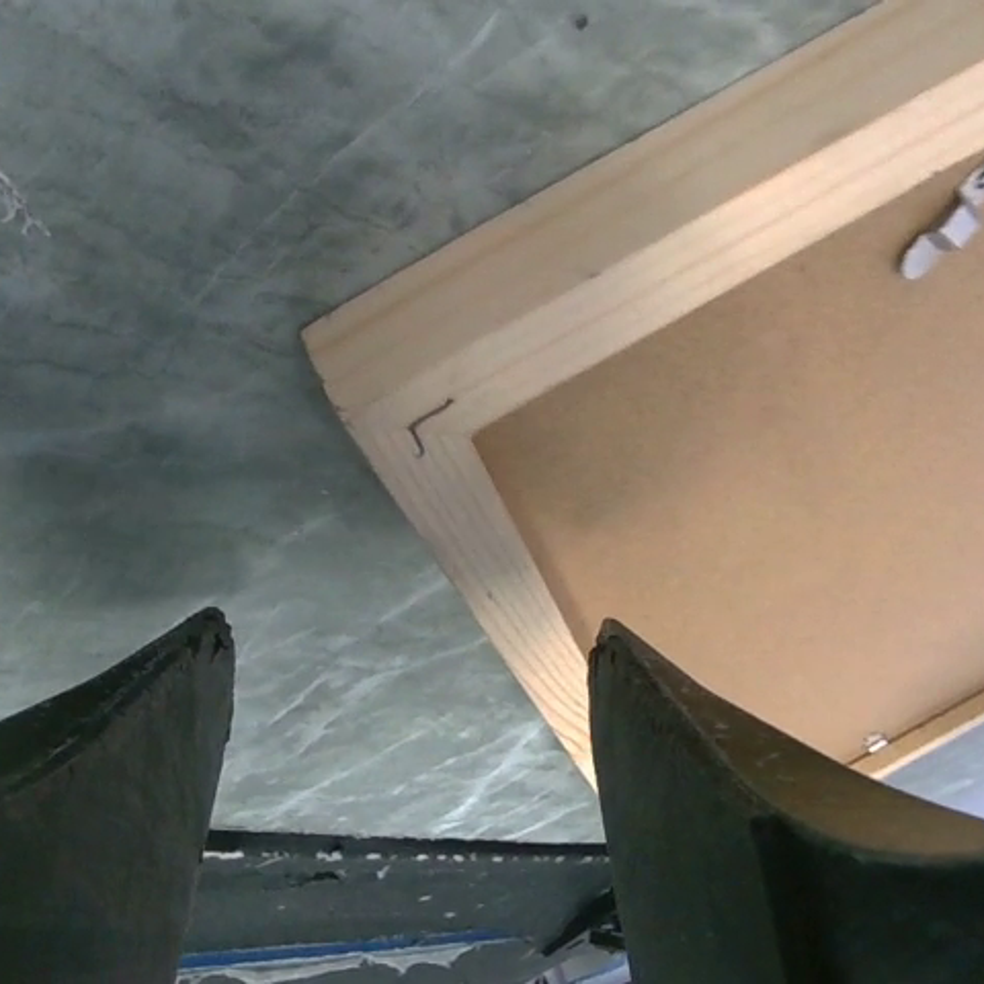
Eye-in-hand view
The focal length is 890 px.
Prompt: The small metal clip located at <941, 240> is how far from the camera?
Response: around 14.2 centimetres

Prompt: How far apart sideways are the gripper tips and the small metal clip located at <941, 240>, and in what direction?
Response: right 8.6 centimetres

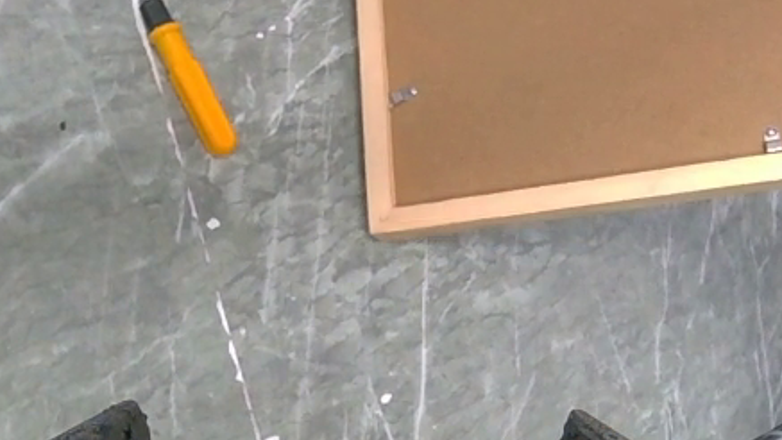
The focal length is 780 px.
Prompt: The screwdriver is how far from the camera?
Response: around 41.0 centimetres

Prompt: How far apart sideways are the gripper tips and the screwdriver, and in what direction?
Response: left 10.4 centimetres

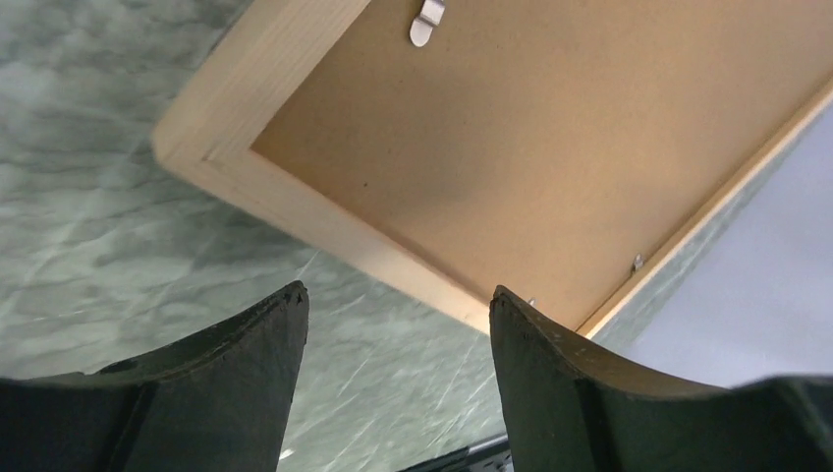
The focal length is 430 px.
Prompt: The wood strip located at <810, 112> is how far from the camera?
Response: around 32.0 centimetres

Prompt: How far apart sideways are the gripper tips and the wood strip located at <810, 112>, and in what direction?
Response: right 30.6 centimetres

